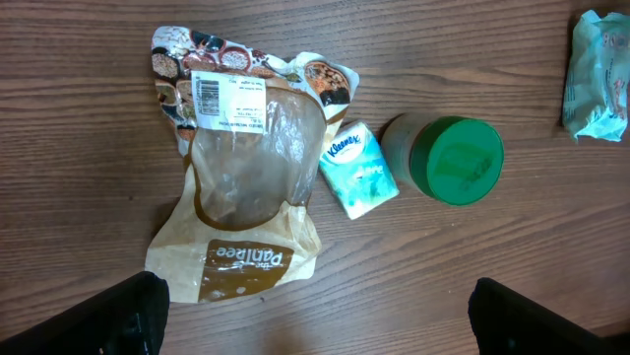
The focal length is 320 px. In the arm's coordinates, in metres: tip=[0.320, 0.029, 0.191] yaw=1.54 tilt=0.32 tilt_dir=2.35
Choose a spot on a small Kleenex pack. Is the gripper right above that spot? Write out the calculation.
Small Kleenex pack: at (352, 164)
Going straight down, the gripper lands at: (269, 176)
Offset right in the image ≈ 0.072 m
Offset up in the image ≈ 0.004 m
Image right, in the arm's axes = (cos(yaw), sin(yaw)) = (cos(1.54), sin(1.54)) = (0.031, 1.000)
Image up, in the arm's axes = (-sin(yaw), cos(yaw)) = (-1.000, 0.031)
Move = offset right × image right + offset up × image up = 0.072 × (0.031, 1.000) + 0.004 × (-1.000, 0.031) = (-0.002, 0.072) m
New position = tip + move = (0.320, 0.029) + (-0.002, 0.072) = (0.318, 0.101) m
Distance to move = √((-0.002)² + 0.072²) = 0.072 m
Lined up (within 0.02 m)? 0.072 ≥ 0.02, so no
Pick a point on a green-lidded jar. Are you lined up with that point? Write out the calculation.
Green-lidded jar: at (443, 153)
Going straight down, the gripper lands at: (269, 176)
Offset right in the image ≈ 0.121 m
Offset up in the image ≈ 0.021 m
Image right, in the arm's axes = (cos(yaw), sin(yaw)) = (cos(1.54), sin(1.54)) = (0.031, 1.000)
Image up, in the arm's axes = (-sin(yaw), cos(yaw)) = (-1.000, 0.031)
Move = offset right × image right + offset up × image up = 0.121 × (0.031, 1.000) + 0.021 × (-1.000, 0.031) = (-0.017, 0.122) m
New position = tip + move = (0.320, 0.029) + (-0.017, 0.122) = (0.303, 0.151) m
Distance to move = √((-0.017)² + 0.122²) = 0.123 m
Lined up (within 0.02 m)? 0.123 ≥ 0.02, so no
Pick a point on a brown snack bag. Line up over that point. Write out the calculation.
Brown snack bag: at (254, 106)
Going straight down, the gripper lands at: (269, 176)
Offset right in the image ≈ -0.011 m
Offset up in the image ≈ 0.053 m
Image right, in the arm's axes = (cos(yaw), sin(yaw)) = (cos(1.54), sin(1.54)) = (0.031, 1.000)
Image up, in the arm's axes = (-sin(yaw), cos(yaw)) = (-1.000, 0.031)
Move = offset right × image right + offset up × image up = -0.011 × (0.031, 1.000) + 0.053 × (-1.000, 0.031) = (-0.053, -0.009) m
New position = tip + move = (0.320, 0.029) + (-0.053, -0.009) = (0.267, 0.020) m
Distance to move = √((-0.053)² + (-0.009)²) = 0.054 m
Lined up already (within 0.02 m)? 0.054 ≥ 0.02, so no
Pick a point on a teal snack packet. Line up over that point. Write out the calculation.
Teal snack packet: at (598, 75)
Going straight down, the gripper lands at: (269, 176)
Offset right in the image ≈ 0.326 m
Offset up in the image ≈ 0.085 m
Image right, in the arm's axes = (cos(yaw), sin(yaw)) = (cos(1.54), sin(1.54)) = (0.031, 1.000)
Image up, in the arm's axes = (-sin(yaw), cos(yaw)) = (-1.000, 0.031)
Move = offset right × image right + offset up × image up = 0.326 × (0.031, 1.000) + 0.085 × (-1.000, 0.031) = (-0.075, 0.329) m
New position = tip + move = (0.320, 0.029) + (-0.075, 0.329) = (0.245, 0.358) m
Distance to move = √((-0.075)² + 0.329²) = 0.337 m
Lined up already (within 0.02 m)? 0.337 ≥ 0.02, so no
